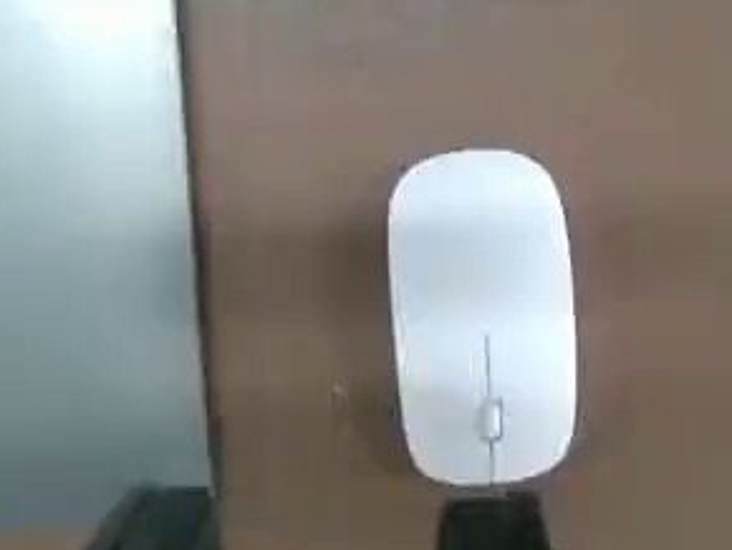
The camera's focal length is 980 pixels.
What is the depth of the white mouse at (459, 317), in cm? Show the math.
Physical span: about 5.9 cm
Edges: (395, 321), (574, 311)
Apparent span = sqrt((574 - 395)^2 + (321 - 311)^2) = 179 px
Distance = focal length * physical span / apparent span = 980 * 5.9 / 179 = 32.3 cm
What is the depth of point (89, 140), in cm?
31.1
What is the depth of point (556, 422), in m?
0.33
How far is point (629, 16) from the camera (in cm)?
31.9
